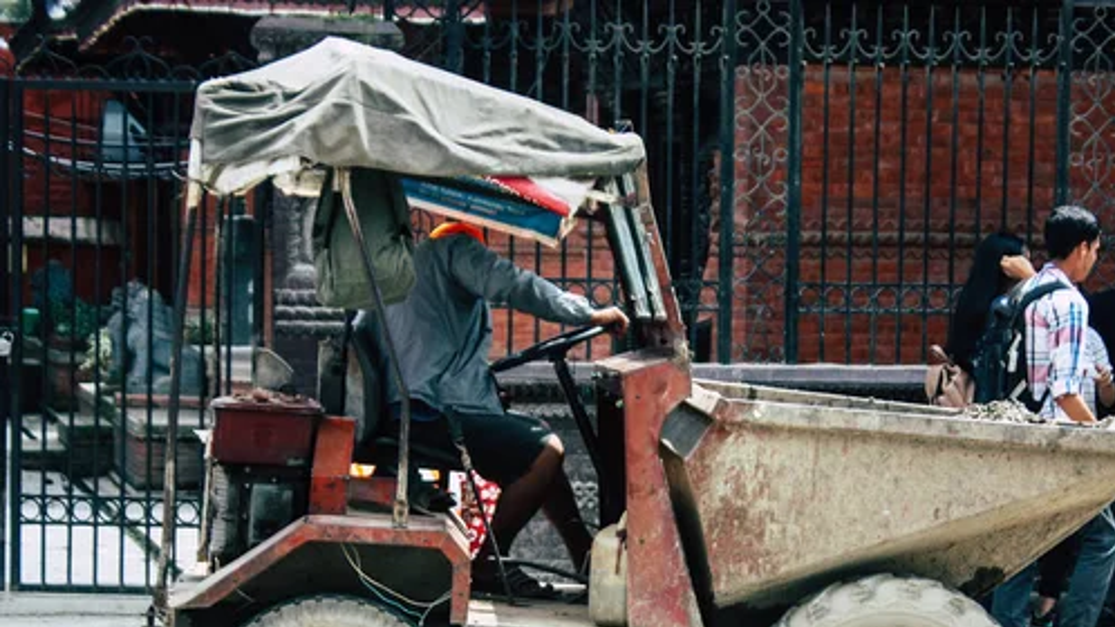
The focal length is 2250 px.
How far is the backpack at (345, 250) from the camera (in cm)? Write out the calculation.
Edges: (362, 168), (362, 310)
Physical size ≈ 39.3 cm
Apparent size = 310 - 168 = 142 px
Distance = focal length × physical size / apparent size = 2250 × 39.3 / 142 = 622.7 cm
